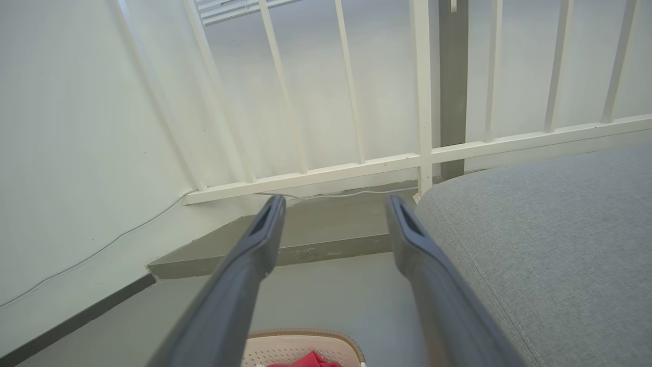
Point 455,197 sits 17in from the camera.
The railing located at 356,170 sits 32in from the camera.
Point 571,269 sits 9in from the camera.
